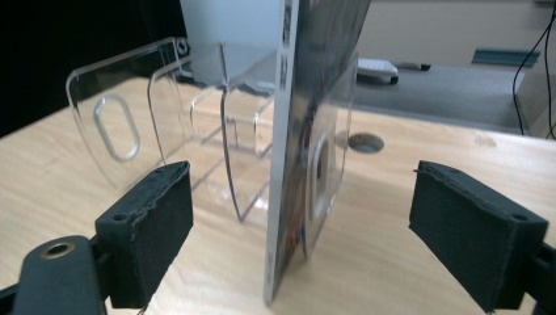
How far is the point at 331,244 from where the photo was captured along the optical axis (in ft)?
0.869

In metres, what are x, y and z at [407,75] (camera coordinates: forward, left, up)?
(1.989, -0.915, 0.581)

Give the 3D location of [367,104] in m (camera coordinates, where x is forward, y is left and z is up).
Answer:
(1.702, -0.545, 0.323)

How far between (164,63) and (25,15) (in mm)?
1220

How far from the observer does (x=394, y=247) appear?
0.257 m

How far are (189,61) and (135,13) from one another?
142.1 centimetres

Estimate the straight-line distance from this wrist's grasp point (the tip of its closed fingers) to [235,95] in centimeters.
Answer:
14.0

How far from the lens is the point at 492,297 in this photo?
0.067m

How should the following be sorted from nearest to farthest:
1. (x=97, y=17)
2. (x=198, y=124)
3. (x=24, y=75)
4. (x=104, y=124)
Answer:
(x=104, y=124), (x=198, y=124), (x=24, y=75), (x=97, y=17)

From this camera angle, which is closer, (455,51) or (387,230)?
(387,230)

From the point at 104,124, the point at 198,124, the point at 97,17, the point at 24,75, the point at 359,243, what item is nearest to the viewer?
the point at 359,243

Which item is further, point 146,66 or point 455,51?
point 455,51

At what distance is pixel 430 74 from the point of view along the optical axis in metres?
1.974

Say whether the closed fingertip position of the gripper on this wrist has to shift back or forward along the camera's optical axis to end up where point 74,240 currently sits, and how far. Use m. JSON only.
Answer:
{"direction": "back", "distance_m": 0.051}

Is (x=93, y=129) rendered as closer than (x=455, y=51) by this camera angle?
Yes

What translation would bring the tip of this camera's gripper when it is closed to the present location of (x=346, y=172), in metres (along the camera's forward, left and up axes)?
(0.230, -0.075, -0.009)

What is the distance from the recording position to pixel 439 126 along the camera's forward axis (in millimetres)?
409

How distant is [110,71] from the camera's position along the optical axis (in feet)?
0.971

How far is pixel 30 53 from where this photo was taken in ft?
3.787

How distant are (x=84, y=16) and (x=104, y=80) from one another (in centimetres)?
136.1

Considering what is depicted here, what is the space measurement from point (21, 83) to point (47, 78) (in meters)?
0.101

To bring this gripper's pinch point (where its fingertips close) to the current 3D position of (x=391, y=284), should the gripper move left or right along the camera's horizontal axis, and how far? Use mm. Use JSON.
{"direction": "right", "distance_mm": 85}

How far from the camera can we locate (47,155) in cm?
41.9

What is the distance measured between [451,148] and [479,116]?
1.455 meters

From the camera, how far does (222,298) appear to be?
23.3 centimetres

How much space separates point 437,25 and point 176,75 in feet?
4.268

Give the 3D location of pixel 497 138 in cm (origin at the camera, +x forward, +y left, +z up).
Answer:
(37.8, -29.6, 2.7)
